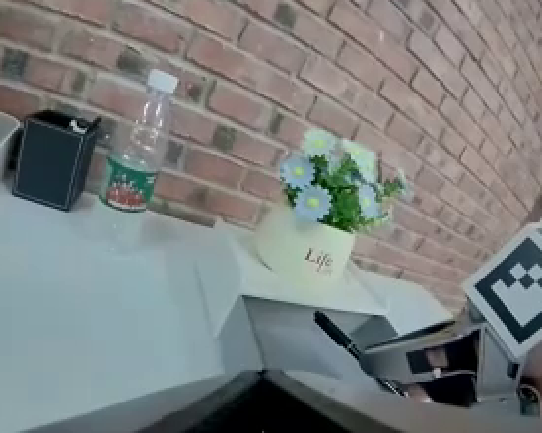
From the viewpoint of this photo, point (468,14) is 563 mm away.
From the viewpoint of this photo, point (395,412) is 67 mm away.
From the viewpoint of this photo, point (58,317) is 228 mm away.
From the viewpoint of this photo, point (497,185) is 895 mm away.
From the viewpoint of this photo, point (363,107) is 583 mm away.
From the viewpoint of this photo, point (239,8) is 422 mm away.
